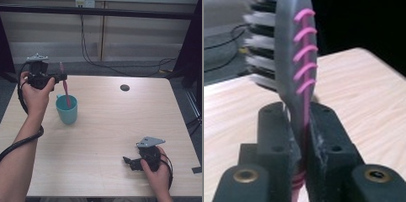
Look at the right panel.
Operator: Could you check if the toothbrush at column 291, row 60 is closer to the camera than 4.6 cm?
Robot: No
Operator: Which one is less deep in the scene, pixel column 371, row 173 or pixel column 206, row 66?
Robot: Pixel column 371, row 173
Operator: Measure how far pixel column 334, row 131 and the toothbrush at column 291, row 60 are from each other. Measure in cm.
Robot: 2.4 cm
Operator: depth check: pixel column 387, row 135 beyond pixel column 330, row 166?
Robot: Yes
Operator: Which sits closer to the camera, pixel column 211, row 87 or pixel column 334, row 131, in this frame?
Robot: Pixel column 334, row 131
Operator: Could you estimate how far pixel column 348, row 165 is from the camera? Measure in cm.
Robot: 8.0 cm
